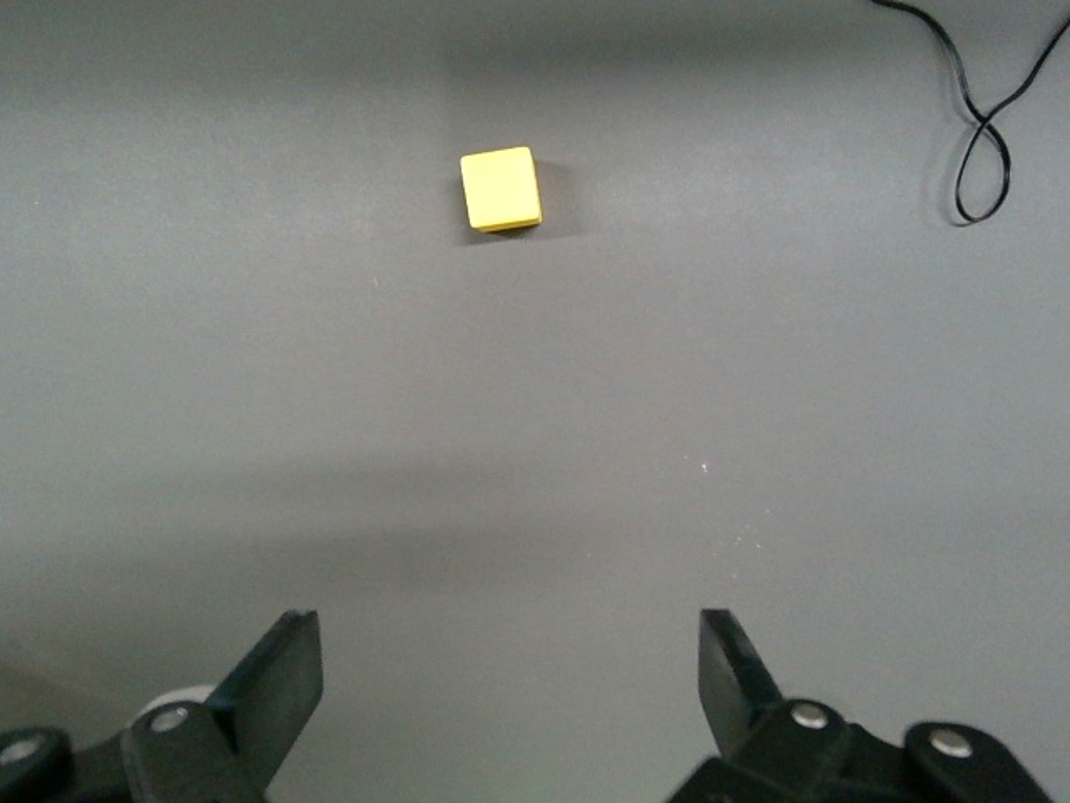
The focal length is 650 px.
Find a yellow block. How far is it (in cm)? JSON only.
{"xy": [499, 176], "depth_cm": 45.3}
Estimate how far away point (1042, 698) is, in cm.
56.4
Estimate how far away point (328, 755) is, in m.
0.608
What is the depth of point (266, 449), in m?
0.553
